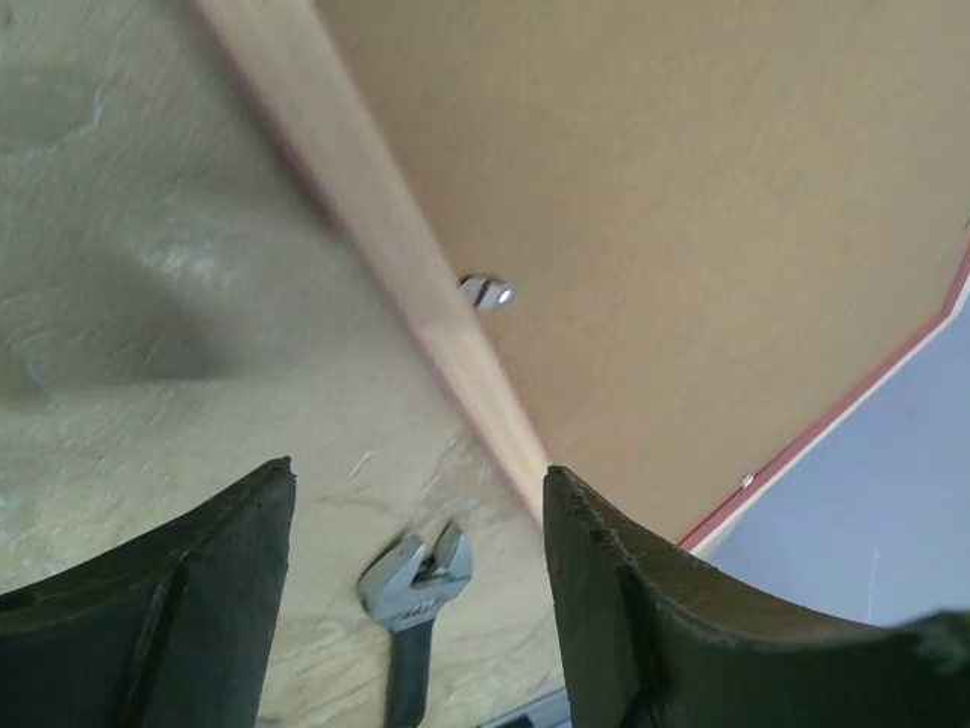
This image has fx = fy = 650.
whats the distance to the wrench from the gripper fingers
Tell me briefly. Straight-line range from the fingertips to the wrench: 4.6 in.
